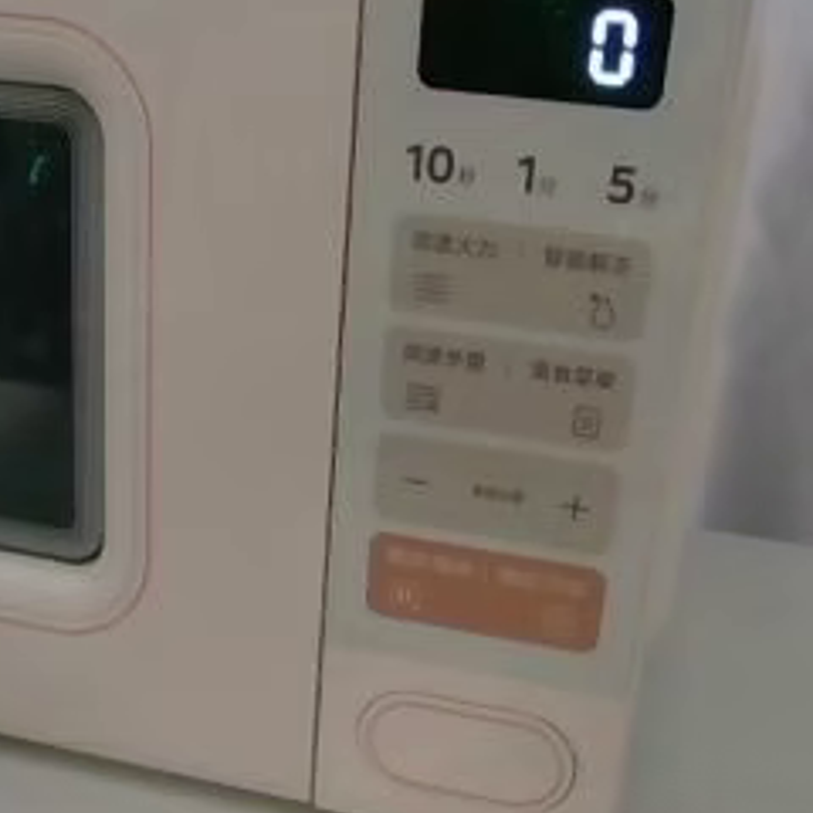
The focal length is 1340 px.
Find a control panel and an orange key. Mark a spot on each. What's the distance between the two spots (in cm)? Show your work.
Control panel: at (516, 340), depth ≈ 30.8 cm
Orange key: at (482, 594), depth ≈ 33.3 cm
Offset across the image ≈ 6.1 cm
Depth offset = 33.3 - 30.8 = 2.5 cm
Total distance = √(offset across the image² + depth offset²) = √(6.1² + 2.5²) = 6.6 cm
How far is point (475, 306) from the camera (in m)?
0.31
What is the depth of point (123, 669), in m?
0.37
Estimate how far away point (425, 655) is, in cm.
34.3
